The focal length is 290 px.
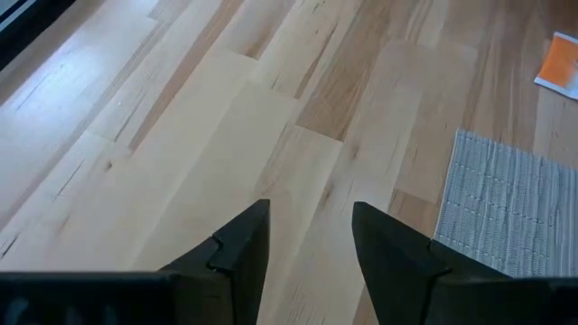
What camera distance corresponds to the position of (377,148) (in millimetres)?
213

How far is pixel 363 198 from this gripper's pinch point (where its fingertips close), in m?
0.096

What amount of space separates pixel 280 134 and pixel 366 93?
7.8cm

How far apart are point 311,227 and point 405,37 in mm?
189

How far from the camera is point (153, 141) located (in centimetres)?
21.2

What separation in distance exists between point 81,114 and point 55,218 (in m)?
0.080

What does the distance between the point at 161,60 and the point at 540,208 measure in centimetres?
30.4

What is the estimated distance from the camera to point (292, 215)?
0.631 ft

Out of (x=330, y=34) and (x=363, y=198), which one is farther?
(x=330, y=34)

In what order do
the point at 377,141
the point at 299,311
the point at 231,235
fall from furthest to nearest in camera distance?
1. the point at 377,141
2. the point at 299,311
3. the point at 231,235

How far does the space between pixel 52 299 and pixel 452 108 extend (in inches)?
10.03

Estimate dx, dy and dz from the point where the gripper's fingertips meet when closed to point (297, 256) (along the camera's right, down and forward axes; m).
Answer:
(-0.006, 0.038, 0.072)

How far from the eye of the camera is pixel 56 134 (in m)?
0.211

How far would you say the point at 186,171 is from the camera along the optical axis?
0.667 feet

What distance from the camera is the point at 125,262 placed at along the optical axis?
17.8 cm

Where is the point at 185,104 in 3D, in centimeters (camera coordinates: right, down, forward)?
(-8.1, -4.7, 22.5)

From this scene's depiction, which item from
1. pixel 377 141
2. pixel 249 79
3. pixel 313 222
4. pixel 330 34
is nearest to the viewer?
pixel 313 222

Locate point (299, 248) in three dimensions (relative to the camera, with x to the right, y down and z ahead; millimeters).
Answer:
(5, 53, 184)

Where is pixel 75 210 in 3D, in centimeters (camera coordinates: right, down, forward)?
(-14.1, 3.0, 19.0)

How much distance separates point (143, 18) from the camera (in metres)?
0.260

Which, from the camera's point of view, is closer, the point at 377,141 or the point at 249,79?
the point at 377,141

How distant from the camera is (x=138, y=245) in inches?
7.18

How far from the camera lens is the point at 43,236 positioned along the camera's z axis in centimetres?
18.3

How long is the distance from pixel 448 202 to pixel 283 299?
126 mm

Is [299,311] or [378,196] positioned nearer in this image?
[299,311]

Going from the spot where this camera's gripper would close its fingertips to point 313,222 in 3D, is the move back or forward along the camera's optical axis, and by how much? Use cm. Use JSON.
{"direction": "forward", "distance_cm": 8.1}

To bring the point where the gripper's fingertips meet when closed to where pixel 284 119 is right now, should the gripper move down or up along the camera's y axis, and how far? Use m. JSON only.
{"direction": "up", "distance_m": 0.053}
